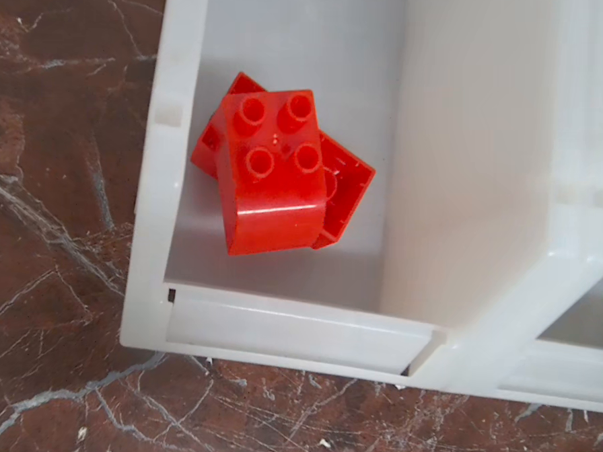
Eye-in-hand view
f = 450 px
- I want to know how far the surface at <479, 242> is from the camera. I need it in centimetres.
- Roughly 17.1 cm from the viewpoint.
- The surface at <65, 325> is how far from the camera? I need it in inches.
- I'd estimate 6.4 in.
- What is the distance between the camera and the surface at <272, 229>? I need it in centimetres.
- The surface at <272, 229> sits about 16.1 cm away.
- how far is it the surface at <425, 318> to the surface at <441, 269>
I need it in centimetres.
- roughly 1.7 cm
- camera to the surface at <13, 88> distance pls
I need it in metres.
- Its depth is about 0.171 m.
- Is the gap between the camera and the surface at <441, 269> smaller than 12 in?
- yes
